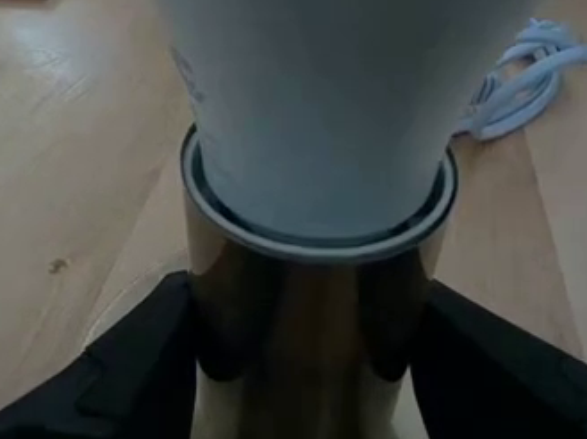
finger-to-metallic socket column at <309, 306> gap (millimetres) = 34
